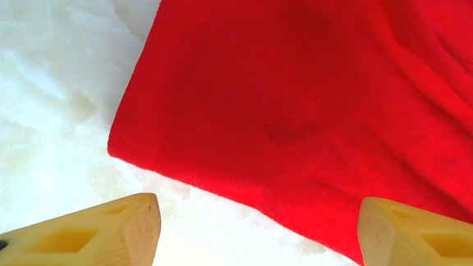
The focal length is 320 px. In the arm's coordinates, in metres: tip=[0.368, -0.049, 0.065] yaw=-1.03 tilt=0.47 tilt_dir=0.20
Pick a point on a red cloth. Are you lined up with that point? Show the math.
Red cloth: pixel (332, 57)
Spot straight below the gripper: (241, 171)
Error right in the picture ≈ 0.042 m
Error up in the picture ≈ 0.051 m
Picture right, in the arm's axes = (cos(yaw), sin(yaw)) = (cos(-1.03), sin(-1.03)) = (0.515, -0.857)
Picture up, in the arm's axes = (-sin(yaw), cos(yaw)) = (0.857, 0.515)
Move = error right × picture right + error up × picture up = 0.042 × (0.515, -0.857) + 0.051 × (0.857, 0.515) = (0.065, -0.010) m
New position = tip + move = (0.368, -0.049) + (0.065, -0.010) = (0.433, -0.059) m
Length of the move = √(0.065² + (-0.010)²) = 0.066 m
Lined up (within 0.02 m)? 0.066 ≥ 0.02, so no
